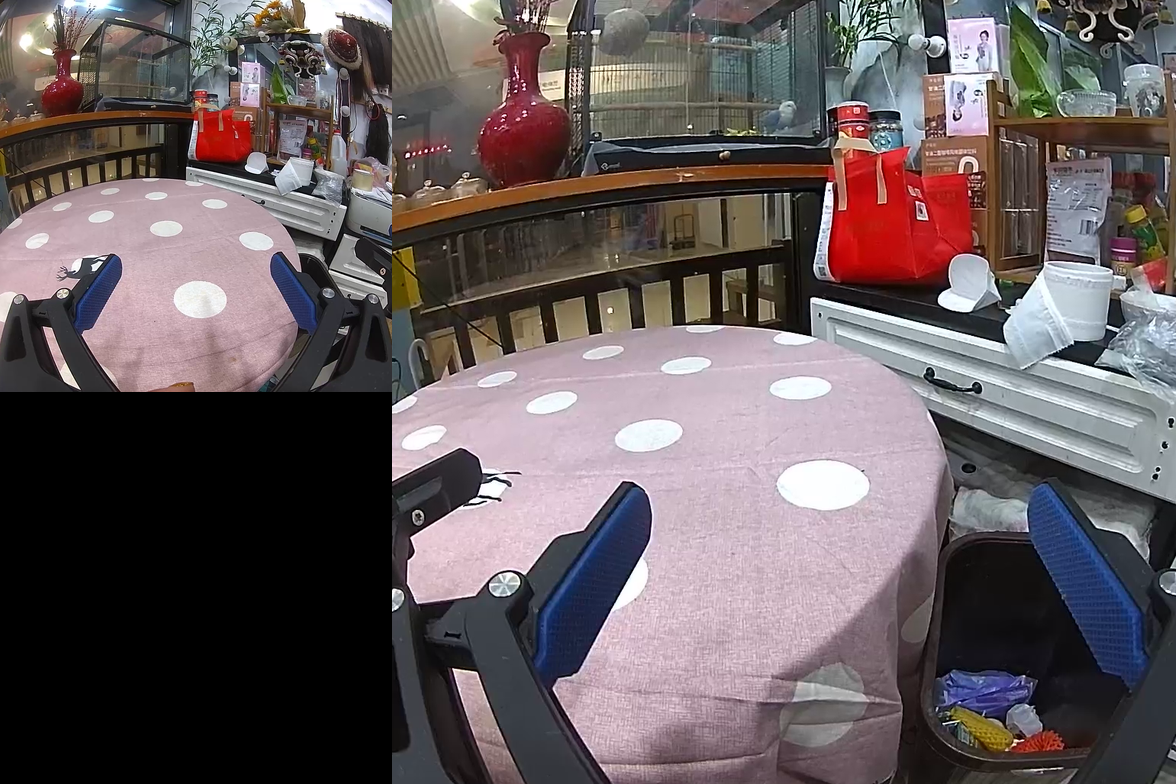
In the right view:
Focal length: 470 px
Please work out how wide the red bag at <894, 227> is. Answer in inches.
Roughly 11.1 in.
